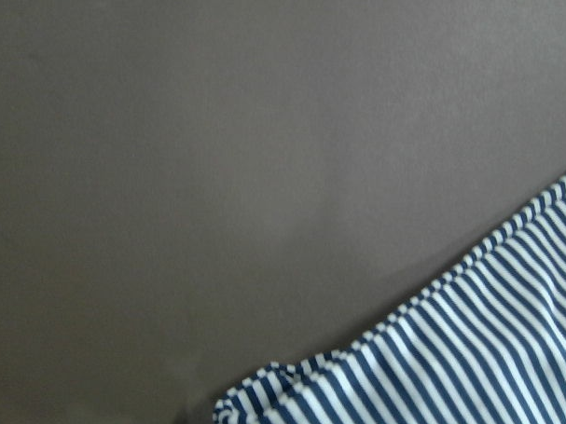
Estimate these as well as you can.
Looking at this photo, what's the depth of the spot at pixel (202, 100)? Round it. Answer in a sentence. It's about 7 in away.
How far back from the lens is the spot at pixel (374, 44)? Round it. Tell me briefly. Maybe 7 in.
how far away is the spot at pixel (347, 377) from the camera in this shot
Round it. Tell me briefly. About 6 in.
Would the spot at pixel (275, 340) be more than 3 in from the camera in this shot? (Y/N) Y.
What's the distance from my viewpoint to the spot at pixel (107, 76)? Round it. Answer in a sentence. That's 6 in.
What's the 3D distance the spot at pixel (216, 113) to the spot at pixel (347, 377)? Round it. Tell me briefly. Best guess: 4 in.
